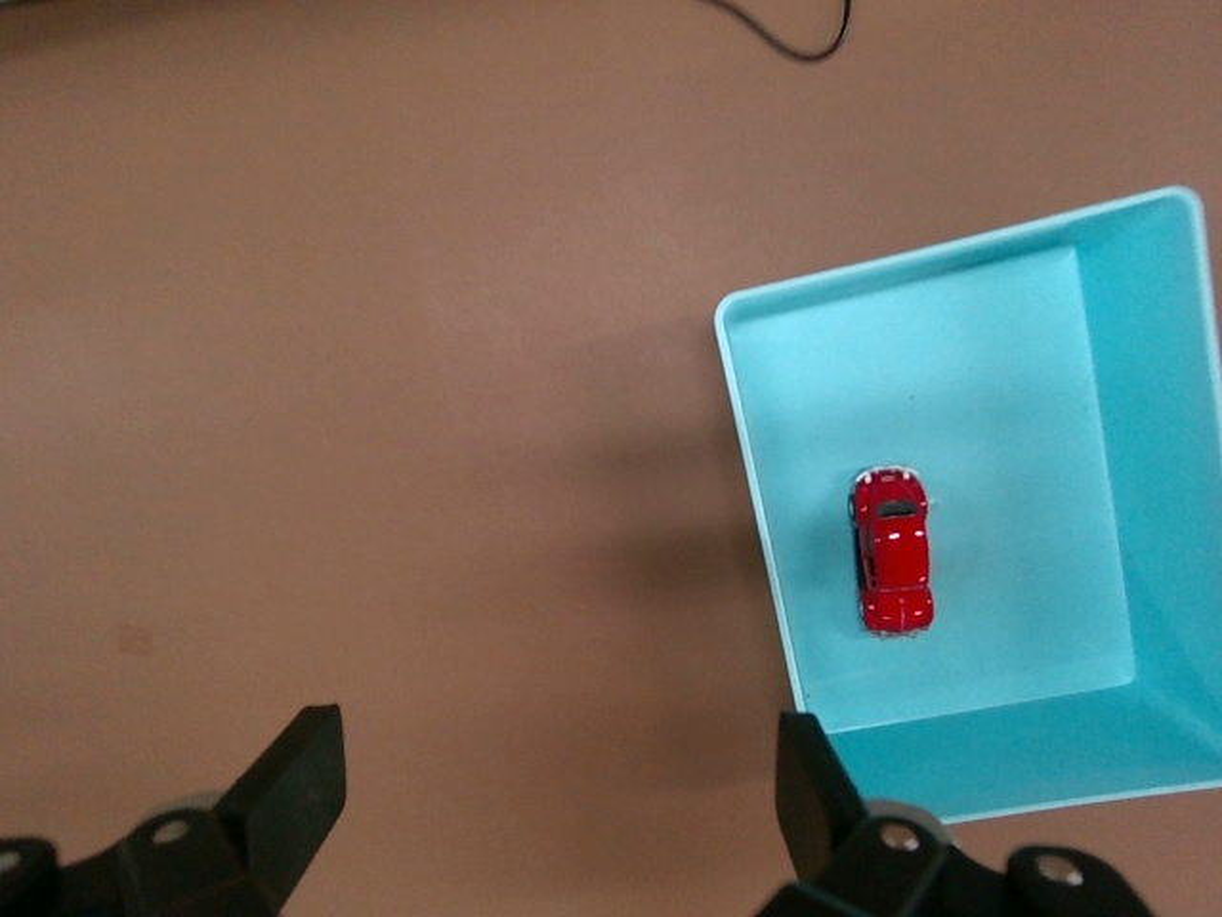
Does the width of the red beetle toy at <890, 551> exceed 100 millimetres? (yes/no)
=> no
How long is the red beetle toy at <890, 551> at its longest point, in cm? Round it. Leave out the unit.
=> 11
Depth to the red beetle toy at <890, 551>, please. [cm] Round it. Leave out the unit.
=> 46
